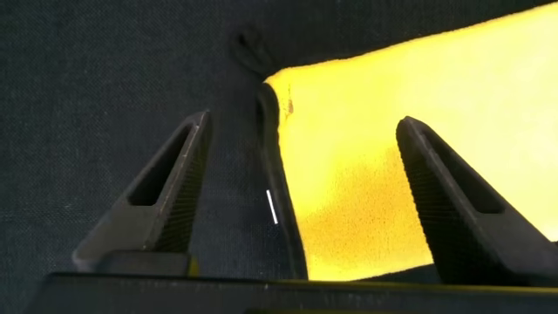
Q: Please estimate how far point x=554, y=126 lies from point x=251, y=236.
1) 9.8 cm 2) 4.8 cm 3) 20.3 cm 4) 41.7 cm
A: 3) 20.3 cm
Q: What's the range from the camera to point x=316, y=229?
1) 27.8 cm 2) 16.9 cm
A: 2) 16.9 cm
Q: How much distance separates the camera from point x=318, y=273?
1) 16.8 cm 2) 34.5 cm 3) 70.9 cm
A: 1) 16.8 cm
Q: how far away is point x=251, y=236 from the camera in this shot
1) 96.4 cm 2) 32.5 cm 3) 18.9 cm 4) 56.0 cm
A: 3) 18.9 cm
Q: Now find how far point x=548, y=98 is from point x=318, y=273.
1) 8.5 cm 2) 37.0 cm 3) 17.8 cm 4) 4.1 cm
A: 3) 17.8 cm
